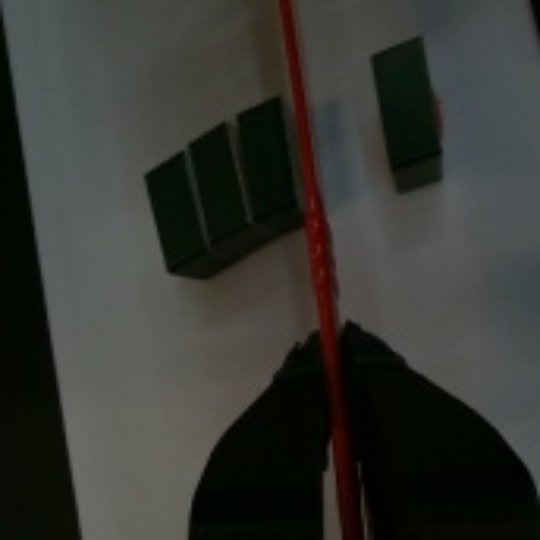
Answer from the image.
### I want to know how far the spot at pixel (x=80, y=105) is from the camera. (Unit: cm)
30.6

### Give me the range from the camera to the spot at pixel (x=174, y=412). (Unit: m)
0.271

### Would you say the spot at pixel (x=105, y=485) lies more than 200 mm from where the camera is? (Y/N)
Y

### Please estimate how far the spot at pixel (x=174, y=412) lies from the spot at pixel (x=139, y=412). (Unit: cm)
2.2

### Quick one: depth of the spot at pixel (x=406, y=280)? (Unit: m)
0.231

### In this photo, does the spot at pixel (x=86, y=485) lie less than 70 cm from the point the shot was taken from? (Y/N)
Y

